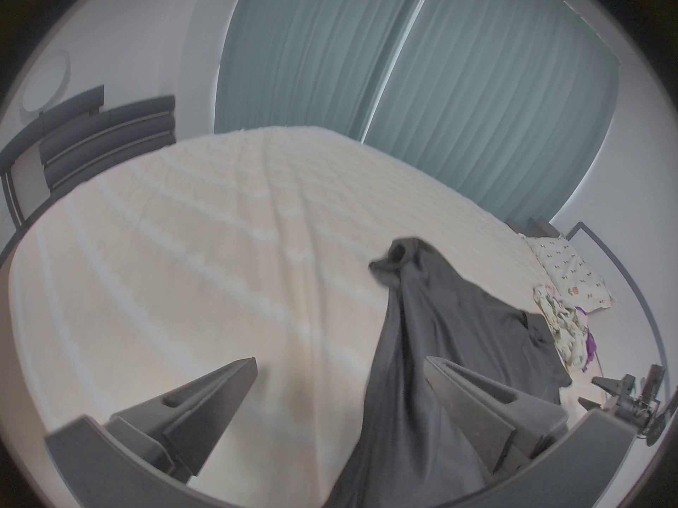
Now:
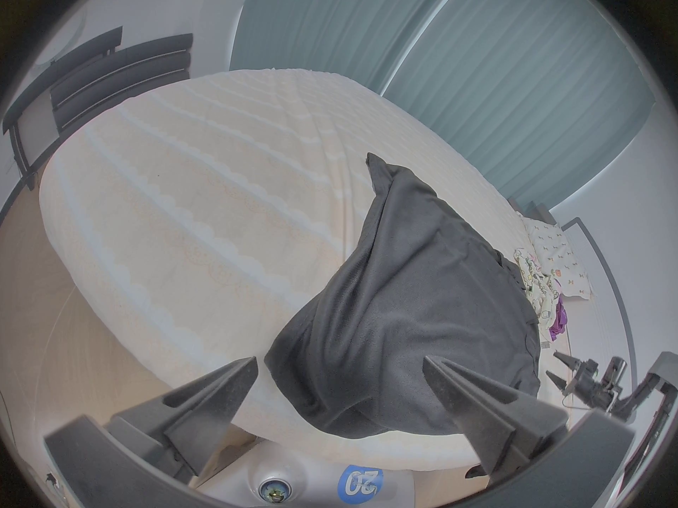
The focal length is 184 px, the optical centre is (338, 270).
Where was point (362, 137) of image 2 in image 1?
[341, 206]
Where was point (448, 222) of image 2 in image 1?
[464, 309]
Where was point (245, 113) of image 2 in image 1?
[189, 202]
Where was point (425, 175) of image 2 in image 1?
[425, 237]
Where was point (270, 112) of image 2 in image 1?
[220, 195]
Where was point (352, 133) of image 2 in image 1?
[327, 203]
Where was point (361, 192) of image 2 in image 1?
[340, 314]
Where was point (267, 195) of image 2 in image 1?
[195, 364]
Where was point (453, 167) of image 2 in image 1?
[451, 209]
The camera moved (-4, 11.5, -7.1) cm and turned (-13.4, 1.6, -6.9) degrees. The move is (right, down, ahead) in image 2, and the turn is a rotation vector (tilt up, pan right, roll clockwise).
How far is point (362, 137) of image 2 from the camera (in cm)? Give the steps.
In image 1: (341, 206)
Lens distortion: too large to triangulate
Depth ≈ 35.9 cm
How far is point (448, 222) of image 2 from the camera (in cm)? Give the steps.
In image 1: (464, 309)
Lens distortion: too large to triangulate
Depth ≈ 31.7 cm
